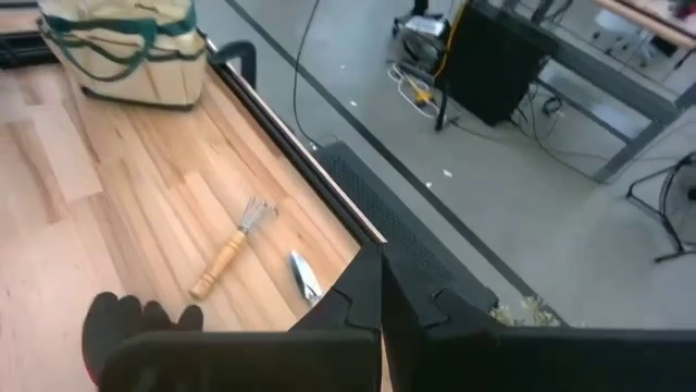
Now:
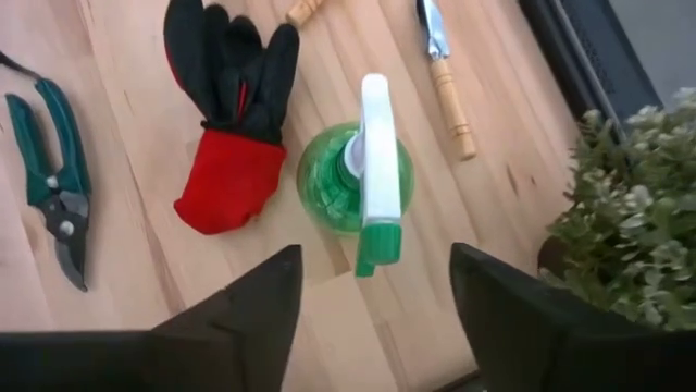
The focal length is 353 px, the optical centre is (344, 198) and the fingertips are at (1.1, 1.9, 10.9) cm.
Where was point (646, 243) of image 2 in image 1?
out of view
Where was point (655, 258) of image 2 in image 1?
out of view
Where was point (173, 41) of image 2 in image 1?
[91, 340]
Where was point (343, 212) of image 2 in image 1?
out of view
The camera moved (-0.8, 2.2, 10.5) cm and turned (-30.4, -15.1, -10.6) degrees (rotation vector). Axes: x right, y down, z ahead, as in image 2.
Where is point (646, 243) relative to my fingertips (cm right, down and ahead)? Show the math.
In image 1: out of view, so can't triangulate
Estimated depth ≈ 16.0 cm
Right of the camera ≈ 13.9 cm
Down from the camera ≈ 2.1 cm
From the fingertips = (right, down, depth) - fingertips = (13.9, 2.1, 16.0) - (1.1, 1.9, 10.9) = (12.8, 0.2, 5.1) cm
Between the fingers? no
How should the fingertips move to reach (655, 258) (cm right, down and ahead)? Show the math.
In image 1: out of view, so can't triangulate
Estimated depth ≈ 15.6 cm
Right of the camera ≈ 13.9 cm
Down from the camera ≈ 2.7 cm
From the fingertips = (right, down, depth) - fingertips = (13.9, 2.7, 15.6) - (1.1, 1.9, 10.9) = (12.8, 0.8, 4.7) cm
Between the fingers? no
